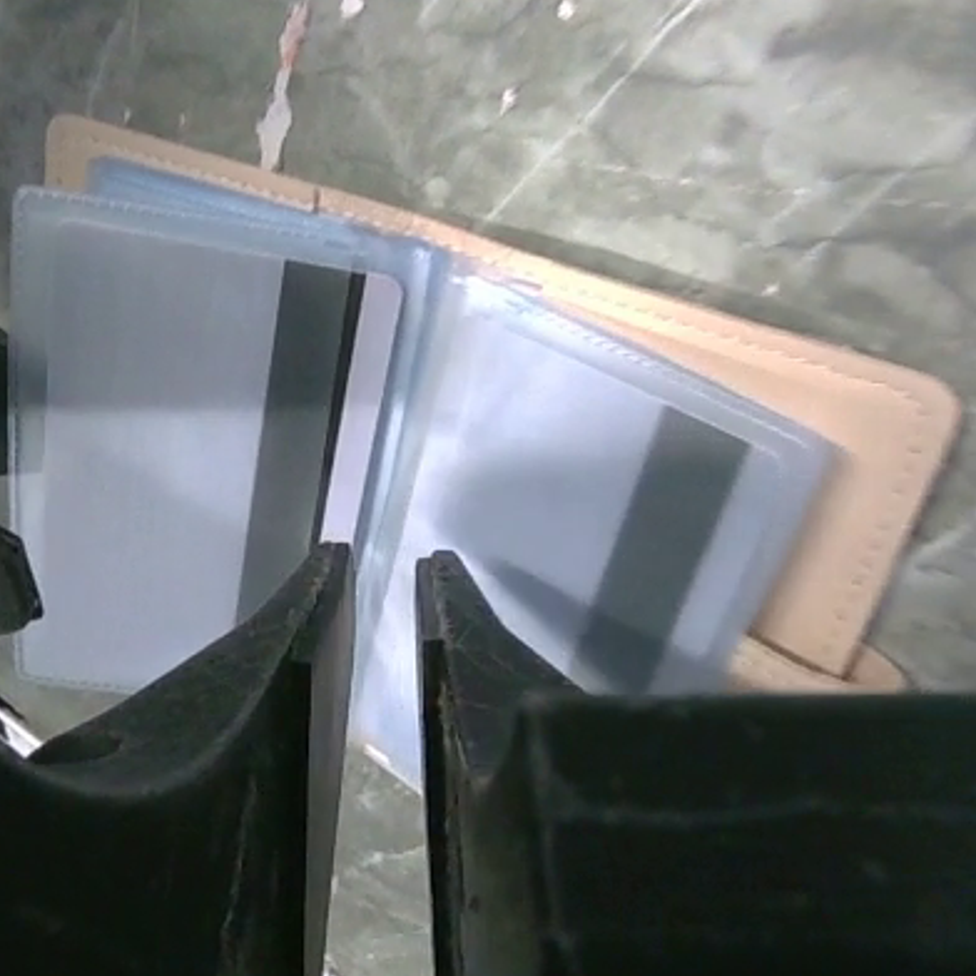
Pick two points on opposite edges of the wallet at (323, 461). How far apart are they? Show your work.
Actual size ≈ 13.7 cm
Endpoints: (14, 387), (880, 596)
Apparent size = sqrt((880 - 14)^2 + (596 - 387)^2) = 891 px
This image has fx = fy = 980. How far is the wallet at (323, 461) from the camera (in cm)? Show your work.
Depth = focal length * actual size / apparent size = 980 * 13.7 / 891 = 15.1 cm
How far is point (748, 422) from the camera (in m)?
0.130
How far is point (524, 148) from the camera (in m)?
0.146
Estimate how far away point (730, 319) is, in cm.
13.5
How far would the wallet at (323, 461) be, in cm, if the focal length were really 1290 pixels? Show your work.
Depth = focal length * actual size / apparent size = 1290 * 13.7 / 891 = 19.8 cm
